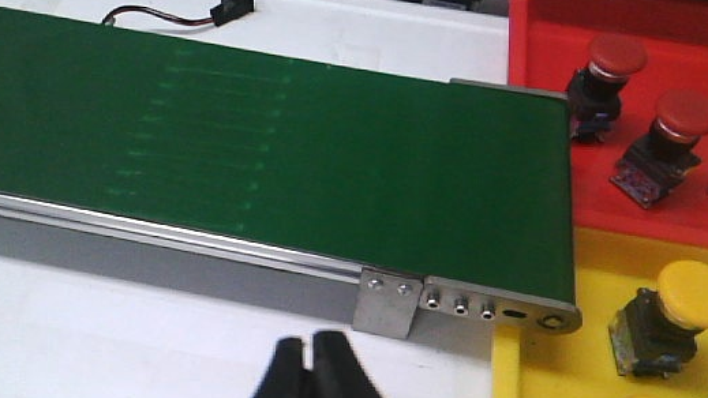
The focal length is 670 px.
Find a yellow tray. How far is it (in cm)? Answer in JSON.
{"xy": [559, 386], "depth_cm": 38.9}
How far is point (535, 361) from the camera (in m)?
0.397
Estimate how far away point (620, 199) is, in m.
0.469
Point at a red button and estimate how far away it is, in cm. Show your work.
Position in the image: (620, 55)
Edge pixels: (590, 55), (645, 55)
Size in pixels = 645 - 590 = 55 px
Real size ≈ 3.5 cm
Distance from the camera = focal length * real size / size in pixels = 670 * 3.5 / 55 = 42.6 cm
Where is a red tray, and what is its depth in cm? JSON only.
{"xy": [693, 38], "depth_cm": 56.3}
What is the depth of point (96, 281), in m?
0.425
